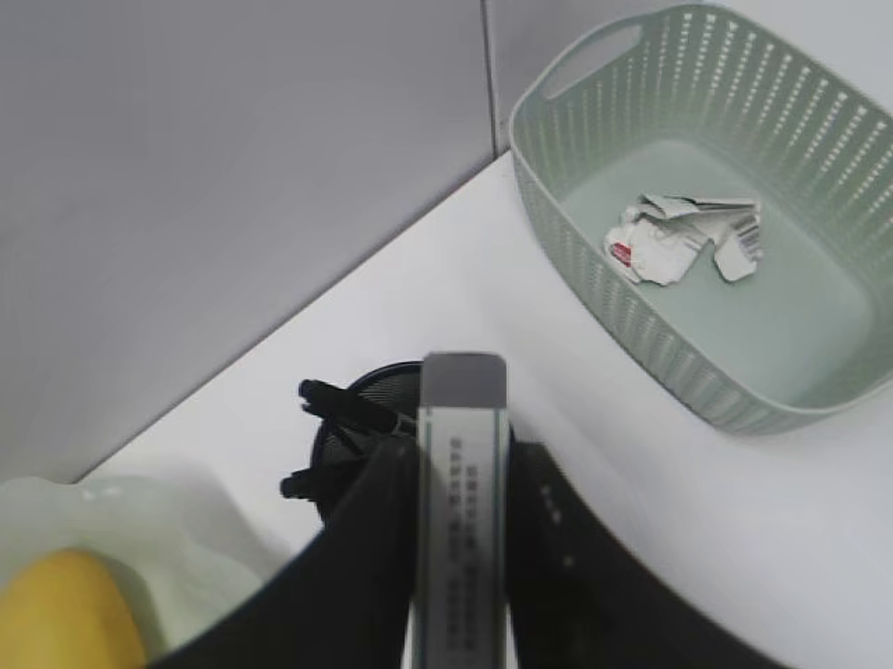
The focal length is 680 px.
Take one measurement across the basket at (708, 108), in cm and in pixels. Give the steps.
True size ~ 16.5 cm
Edges: (611, 332), (853, 90)
Apparent size = sqrt((853 - 611)**2 + (332 - 90)**2) = 342 px
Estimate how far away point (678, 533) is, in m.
0.339
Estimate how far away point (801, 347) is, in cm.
37.2
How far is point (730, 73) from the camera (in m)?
0.384
